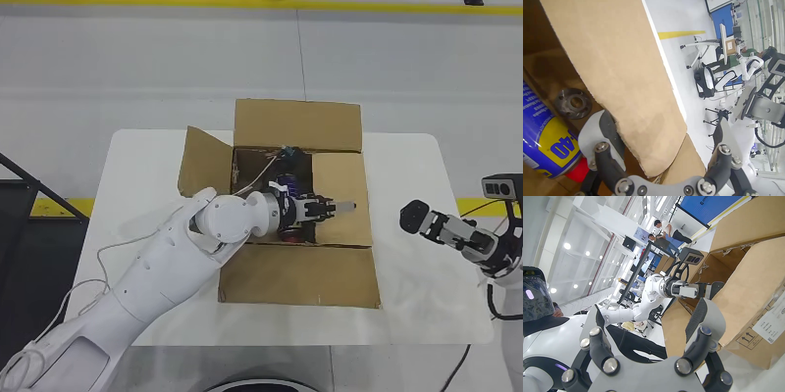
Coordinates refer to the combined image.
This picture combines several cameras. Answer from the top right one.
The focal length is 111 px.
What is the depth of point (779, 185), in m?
0.359
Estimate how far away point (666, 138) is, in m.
0.166
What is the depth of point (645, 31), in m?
0.138
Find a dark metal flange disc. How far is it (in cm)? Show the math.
Position in the image: (573, 103)
Edge pixels: (565, 116), (582, 91)
Apparent span = sqrt((582 - 565)**2 + (116 - 91)**2) = 30 px
Actual span ~ 5.3 cm
Distance from the camera = focal length * actual span / apparent span = 111 * 5.3 / 30 = 19.6 cm
